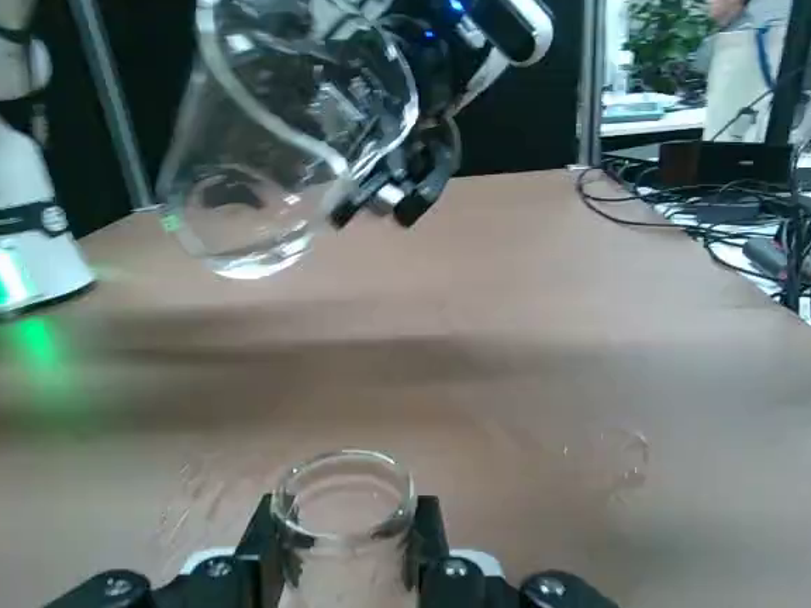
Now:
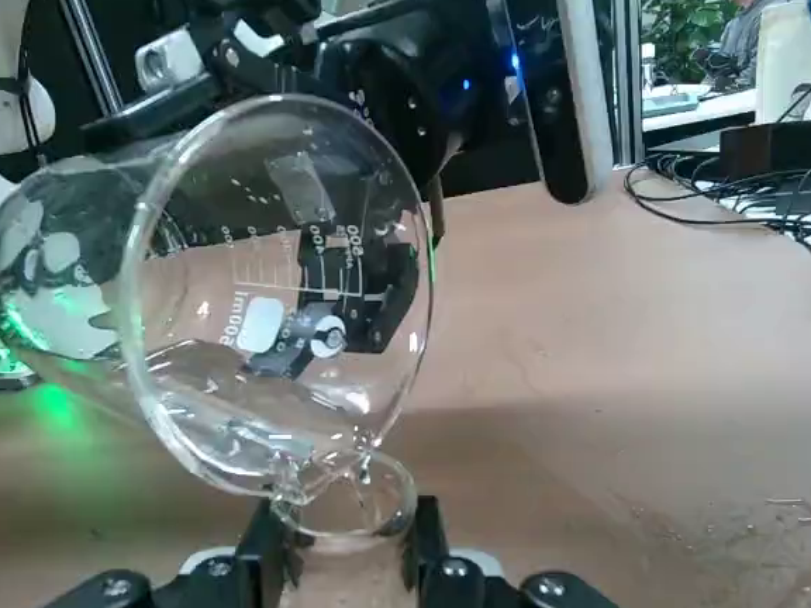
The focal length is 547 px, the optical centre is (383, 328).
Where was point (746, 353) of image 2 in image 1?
[635, 330]
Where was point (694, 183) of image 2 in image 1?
[637, 188]
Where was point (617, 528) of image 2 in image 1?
[502, 446]
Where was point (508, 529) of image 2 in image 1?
[420, 444]
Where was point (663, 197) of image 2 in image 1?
[607, 198]
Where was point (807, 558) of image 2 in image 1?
[629, 467]
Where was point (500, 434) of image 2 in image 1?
[427, 378]
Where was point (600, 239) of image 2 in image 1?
[544, 230]
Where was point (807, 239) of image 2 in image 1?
[711, 245]
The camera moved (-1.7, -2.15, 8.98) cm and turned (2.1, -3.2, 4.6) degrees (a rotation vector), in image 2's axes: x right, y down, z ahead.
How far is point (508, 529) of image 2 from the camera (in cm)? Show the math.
Same point in image 1: (420, 444)
Lens distortion: small
Without the rotation = (420, 444) rotated by (-2.1, 3.2, -4.6) degrees = (461, 461)
Disparity in y = 461 - 529 = -68 px
Pixels from centre = 461 - 328 = 133 px
Depth = (focal length * move down - pixels from centre * move ahead) / disparity = (547 * (-2.15) - 133 * 8.98) / (-68) = (-1176.05 - 1194.34) / (-68) = -2370.39 / (-68) = 34.9 cm
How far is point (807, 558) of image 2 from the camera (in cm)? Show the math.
Same point in image 1: (629, 467)
Lens distortion: small
Without the rotation = (629, 467) rotated by (-2.1, 3.2, -4.6) degrees = (681, 470)
Disparity in x = 681 - 807 = -126 px
Pixels from centre = 681 - 383 = 298 px
Depth = (focal length * move right - pixels from centre * move ahead) / disparity = (547 * (-1.7) - 298 * 8.98) / (-126) = (-929.9 - 2676.04) / (-126) = -3605.94 / (-126) = 28.6 cm
